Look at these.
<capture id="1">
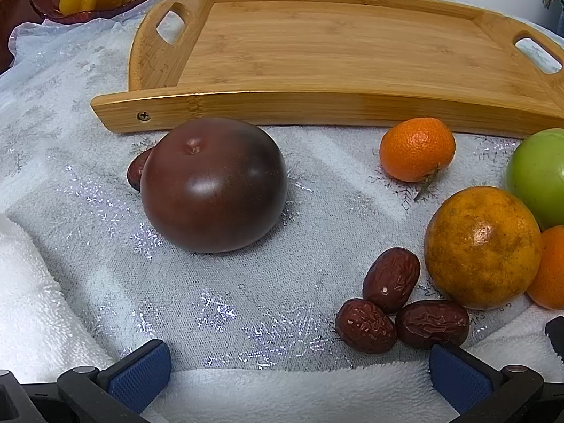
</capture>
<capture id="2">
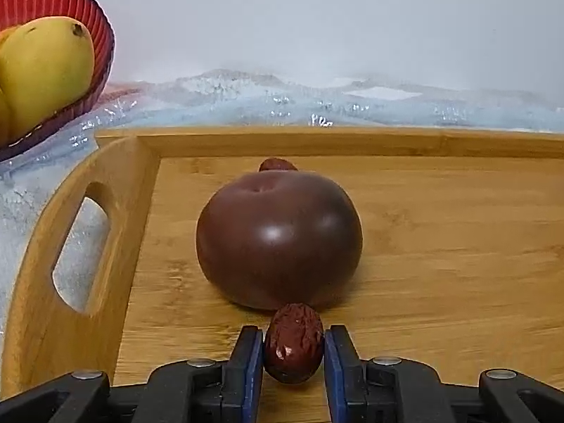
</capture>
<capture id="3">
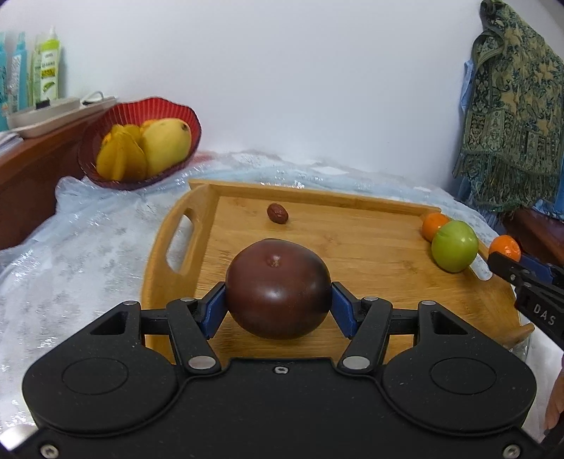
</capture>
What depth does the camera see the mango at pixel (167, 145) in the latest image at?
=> 33.9 cm
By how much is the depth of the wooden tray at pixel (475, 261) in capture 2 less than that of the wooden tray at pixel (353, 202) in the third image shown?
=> 10.8 cm
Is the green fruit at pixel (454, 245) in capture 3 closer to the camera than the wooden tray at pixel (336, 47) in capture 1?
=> yes
